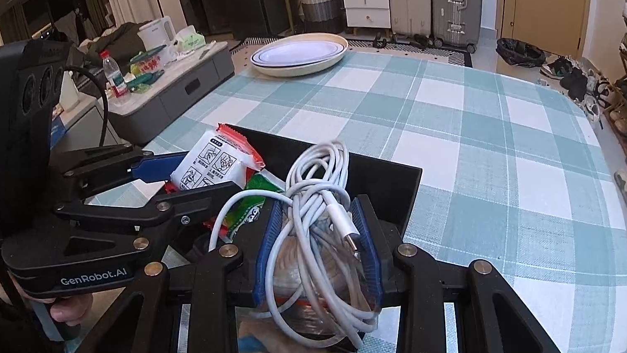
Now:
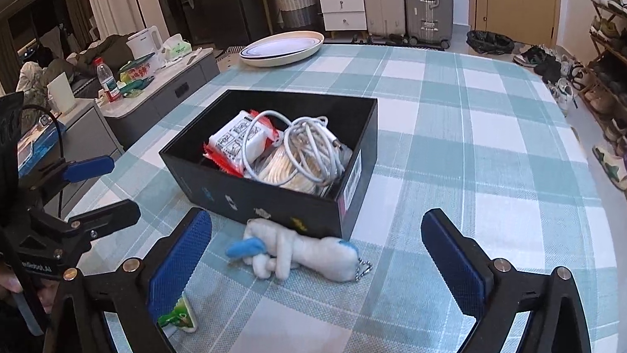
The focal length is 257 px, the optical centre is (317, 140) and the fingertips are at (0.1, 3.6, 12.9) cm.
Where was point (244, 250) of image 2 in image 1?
[240, 348]
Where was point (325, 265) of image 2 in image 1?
out of view
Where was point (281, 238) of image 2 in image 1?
[283, 351]
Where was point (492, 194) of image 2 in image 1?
[533, 278]
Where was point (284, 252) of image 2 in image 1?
out of view
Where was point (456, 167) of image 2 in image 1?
[498, 242]
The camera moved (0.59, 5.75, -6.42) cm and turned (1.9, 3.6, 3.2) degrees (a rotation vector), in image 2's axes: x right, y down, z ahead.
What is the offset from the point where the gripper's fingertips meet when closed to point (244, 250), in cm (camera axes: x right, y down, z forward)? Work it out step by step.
In image 1: (240, 348)
Lens distortion: too large to triangulate
Estimated depth ~ 17.3 cm
Right of the camera ~ -5.4 cm
Down from the camera ~ 8.2 cm
Offset = (right, down, depth) - fingertips = (-5.4, 8.2, 17.3) - (0.1, 3.6, 12.9) = (-5.5, 4.6, 4.4) cm
If I closed now, would that point be between the fingertips? no
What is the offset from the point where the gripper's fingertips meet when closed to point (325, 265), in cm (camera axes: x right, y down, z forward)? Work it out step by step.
In image 1: out of view, so can't triangulate
Estimated depth ~ 16.0 cm
Right of the camera ~ 0.6 cm
Down from the camera ~ 8.5 cm
Offset = (right, down, depth) - fingertips = (0.6, 8.5, 16.0) - (0.1, 3.6, 12.9) = (0.5, 4.9, 3.1) cm
If I closed now, would that point be between the fingertips? no
